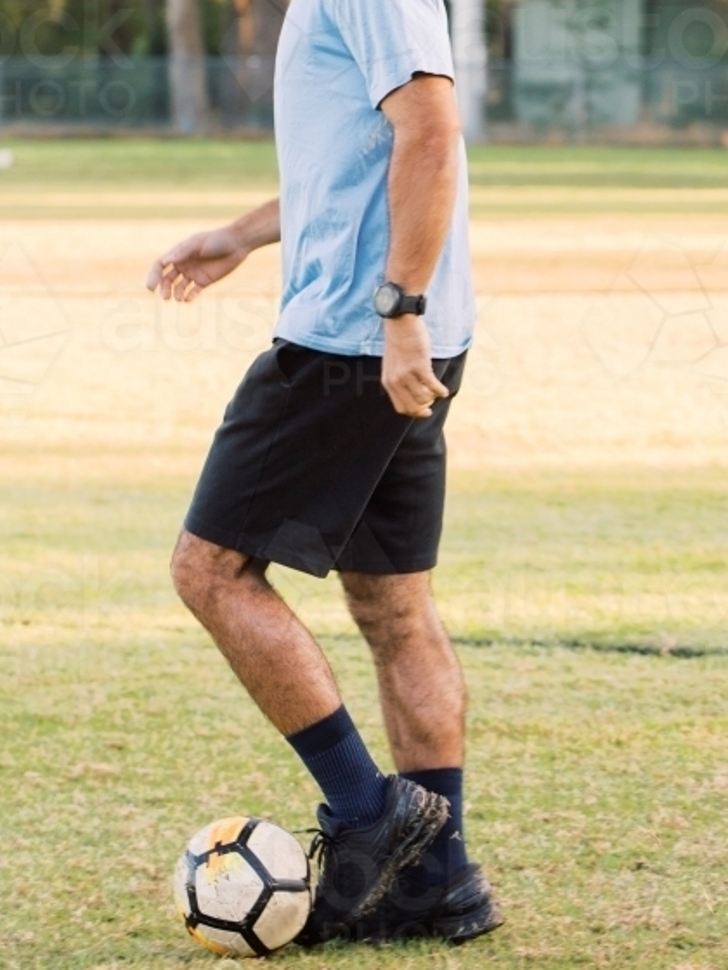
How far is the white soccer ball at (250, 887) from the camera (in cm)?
717.3
